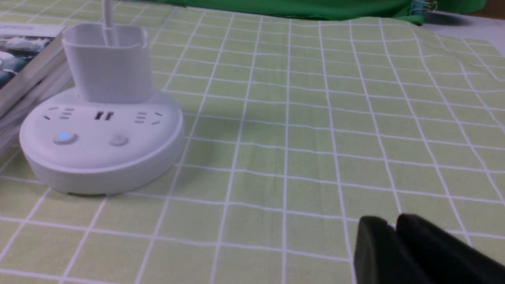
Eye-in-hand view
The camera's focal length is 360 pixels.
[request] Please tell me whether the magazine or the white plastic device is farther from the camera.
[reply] the magazine
